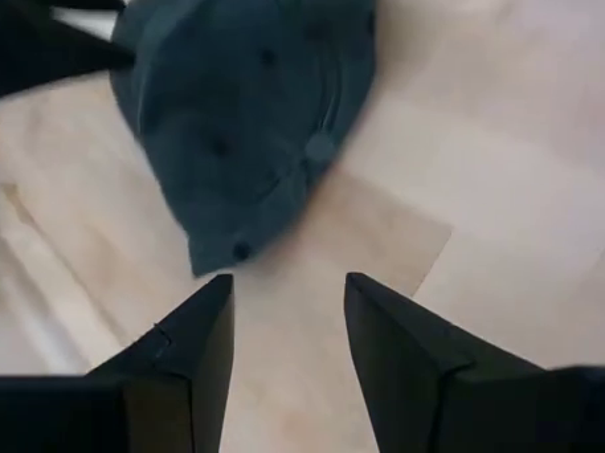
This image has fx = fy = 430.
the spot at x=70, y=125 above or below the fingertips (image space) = above
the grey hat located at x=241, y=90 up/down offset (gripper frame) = up by 3.7 centimeters
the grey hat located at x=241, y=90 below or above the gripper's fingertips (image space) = above
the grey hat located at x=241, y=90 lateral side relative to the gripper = left
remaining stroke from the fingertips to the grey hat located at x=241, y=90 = 16.8 centimeters
